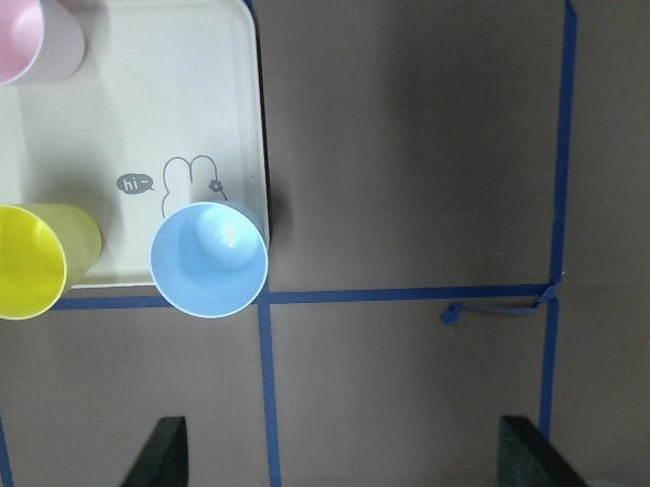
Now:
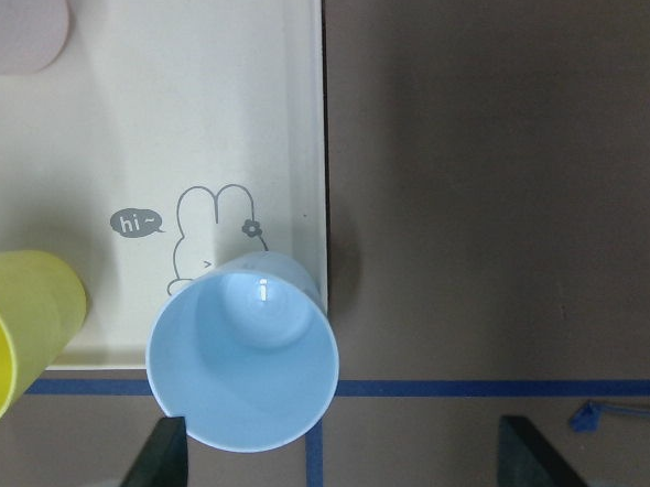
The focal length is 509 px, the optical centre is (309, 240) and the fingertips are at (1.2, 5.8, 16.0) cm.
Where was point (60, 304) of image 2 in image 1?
[87, 236]
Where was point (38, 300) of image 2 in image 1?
[74, 231]
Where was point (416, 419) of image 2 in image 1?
[337, 317]
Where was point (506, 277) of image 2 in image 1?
[391, 217]
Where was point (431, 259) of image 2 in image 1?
[340, 205]
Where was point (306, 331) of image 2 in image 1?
[255, 256]
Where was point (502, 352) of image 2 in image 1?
[392, 269]
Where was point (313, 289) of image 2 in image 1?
[257, 222]
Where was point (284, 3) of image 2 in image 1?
[231, 32]
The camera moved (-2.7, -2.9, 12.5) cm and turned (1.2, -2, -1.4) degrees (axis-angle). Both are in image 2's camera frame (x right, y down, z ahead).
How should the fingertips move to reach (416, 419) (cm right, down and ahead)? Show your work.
Same point in image 1: (337, 317)
Lens distortion: small
Corrected for the turn = (337, 317) rotated by (-1.2, 2, 1.4) degrees = (353, 329)
Shift in y = 329 − 419 = -90 px
Pixels from centre = 329 − 240 = 89 px
Depth = (focal length × move down − pixels from centre × move ahead) ÷ shift = (509 × (-2.9) − 89 × 12.5) ÷ (-90) = (-1476.1 − 1112.5) ÷ (-90) = -2588.6 ÷ (-90) = 28.8 cm
Right of the camera = (x − centre x) × depth ÷ focal length = (416 − 309) × 28.8 ÷ 509 = 6.1 cm
Down from the camera = (y − centre y) × depth ÷ focal length = (419 − 240) × 28.8 ÷ 509 = 10.1 cm
Offset = (right, down, depth) − fingertips = (6.1, 10.1, 28.8) − (1.2, 5.8, 16.0) = (4.9, 4.3, 12.8) cm
Between the fingers? no
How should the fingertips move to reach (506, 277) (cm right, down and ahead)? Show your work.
Same point in image 1: (391, 217)
Lens distortion: small
Corrected for the turn = (391, 217) rotated by (-1.2, 2, 1.4) degrees = (410, 230)
Shift in x = 410 − 506 = -96 px
Pixels from centre = 410 − 309 = 101 px
Depth = (focal length × move right − pixels from centre × move ahead) ÷ shift = (509 × (-2.7) − 101 × 12.5) ÷ (-96) = (-1374.3 − 1262.5) ÷ (-96) = -2636.8 ÷ (-96) = 27.5 cm
Right of the camera = (x − centre x) × depth ÷ focal length = (506 − 309) × 27.5 ÷ 509 = 10.6 cm
Down from the camera = (y − centre y) × depth ÷ focal length = (277 − 240) × 27.5 ÷ 509 = 2.0 cm
Offset = (right, down, depth) − fingertips = (10.6, 2.0, 27.5) − (1.2, 5.8, 16.0) = (9.4, -3.8, 11.5) cm
Between the fingers? no
